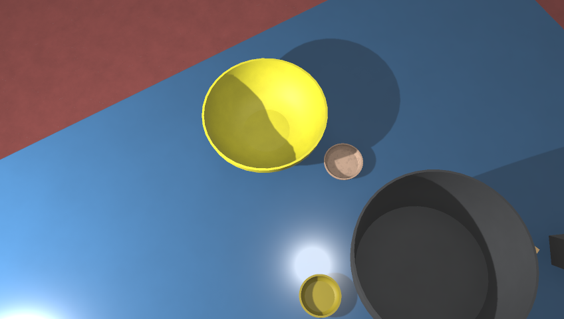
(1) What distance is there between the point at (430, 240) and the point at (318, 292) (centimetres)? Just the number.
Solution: 17.0
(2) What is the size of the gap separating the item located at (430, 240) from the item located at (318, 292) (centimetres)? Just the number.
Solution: 2.0
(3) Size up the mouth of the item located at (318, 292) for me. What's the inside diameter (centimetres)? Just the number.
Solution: 5.0
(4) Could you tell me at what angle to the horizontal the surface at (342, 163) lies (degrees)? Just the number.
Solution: 0
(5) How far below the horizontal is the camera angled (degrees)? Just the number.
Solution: 68
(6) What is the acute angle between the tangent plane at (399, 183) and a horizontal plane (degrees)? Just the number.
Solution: 86
